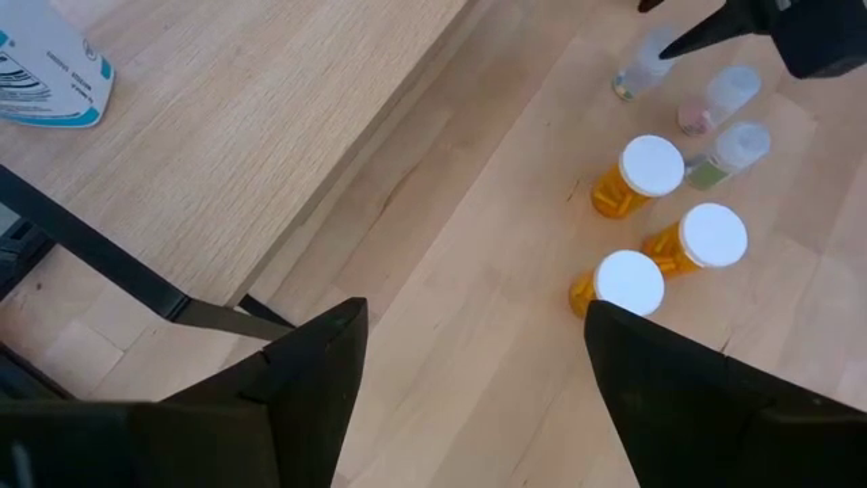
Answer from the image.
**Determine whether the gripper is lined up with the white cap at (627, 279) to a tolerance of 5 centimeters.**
no

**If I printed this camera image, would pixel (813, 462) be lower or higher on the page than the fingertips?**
Pixel (813, 462) is lower in the camera image.

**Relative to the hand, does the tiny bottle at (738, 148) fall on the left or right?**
I'd say right.

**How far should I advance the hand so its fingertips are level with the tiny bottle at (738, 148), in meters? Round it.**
0.23 meters.

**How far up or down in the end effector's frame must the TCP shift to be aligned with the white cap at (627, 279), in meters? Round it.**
Move 0.06 meters down.

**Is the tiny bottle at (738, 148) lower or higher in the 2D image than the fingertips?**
The tiny bottle at (738, 148) is higher in the 2D image.

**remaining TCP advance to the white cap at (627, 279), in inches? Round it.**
6 inches.

